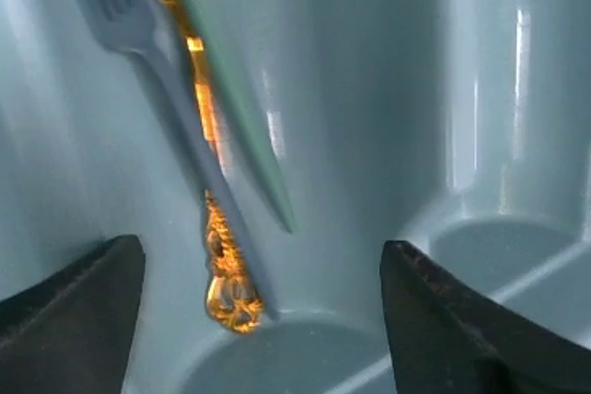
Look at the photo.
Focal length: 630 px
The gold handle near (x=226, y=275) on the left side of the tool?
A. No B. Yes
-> B
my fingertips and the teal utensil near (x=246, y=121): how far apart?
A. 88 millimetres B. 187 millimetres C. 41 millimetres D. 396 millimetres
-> A
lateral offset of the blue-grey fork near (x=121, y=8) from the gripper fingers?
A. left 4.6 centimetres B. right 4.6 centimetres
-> A
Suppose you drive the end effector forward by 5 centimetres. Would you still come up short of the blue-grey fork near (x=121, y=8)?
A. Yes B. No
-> A
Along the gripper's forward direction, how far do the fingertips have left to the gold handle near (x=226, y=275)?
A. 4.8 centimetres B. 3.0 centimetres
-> A
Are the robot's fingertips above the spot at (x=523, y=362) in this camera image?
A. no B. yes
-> B
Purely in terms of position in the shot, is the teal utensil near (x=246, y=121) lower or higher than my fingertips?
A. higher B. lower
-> A
